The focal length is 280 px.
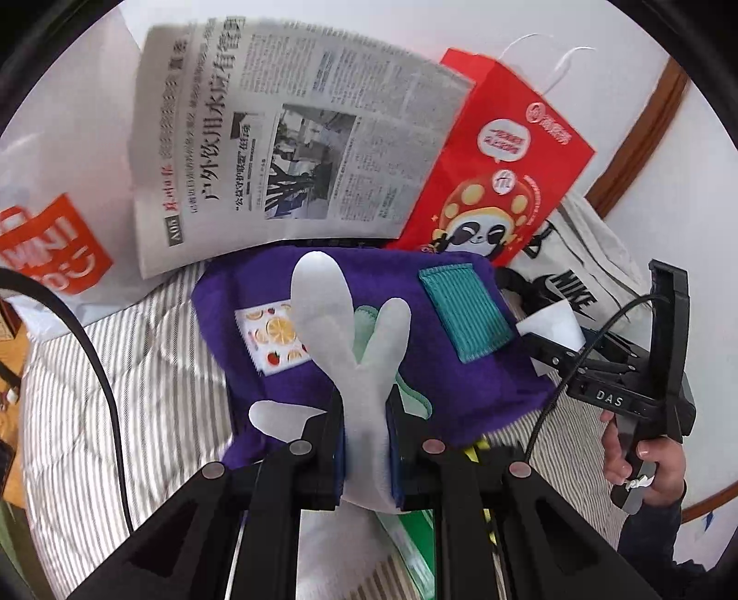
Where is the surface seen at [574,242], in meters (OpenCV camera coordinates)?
(0.338, -0.126, 0.351)

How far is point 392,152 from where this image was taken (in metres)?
0.22

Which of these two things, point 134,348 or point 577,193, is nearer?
point 134,348

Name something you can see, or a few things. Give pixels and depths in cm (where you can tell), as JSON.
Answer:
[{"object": "white plush toy", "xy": [350, 350]}, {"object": "green packet", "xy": [416, 530], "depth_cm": 16.6}, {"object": "Miniso bag", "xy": [51, 249]}, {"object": "purple cloth", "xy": [446, 385], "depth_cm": 27.4}, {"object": "newspaper", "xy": [286, 139], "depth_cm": 18.4}]

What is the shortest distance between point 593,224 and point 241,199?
493mm

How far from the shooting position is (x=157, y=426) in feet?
0.55

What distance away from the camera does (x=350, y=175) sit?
9.02 inches

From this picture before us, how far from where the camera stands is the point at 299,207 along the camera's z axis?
0.768 feet

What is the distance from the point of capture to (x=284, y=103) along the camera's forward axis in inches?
6.25

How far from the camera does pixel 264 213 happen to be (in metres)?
0.22

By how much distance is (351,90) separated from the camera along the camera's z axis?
0.543 feet

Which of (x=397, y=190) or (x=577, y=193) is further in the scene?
(x=577, y=193)

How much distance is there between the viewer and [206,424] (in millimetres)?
185

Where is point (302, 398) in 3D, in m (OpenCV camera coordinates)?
(-0.050, 0.063, 0.220)

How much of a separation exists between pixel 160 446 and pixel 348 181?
0.27 meters

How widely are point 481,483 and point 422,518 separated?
0.500 feet

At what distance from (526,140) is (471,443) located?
12.67 inches

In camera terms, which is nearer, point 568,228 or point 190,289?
point 190,289
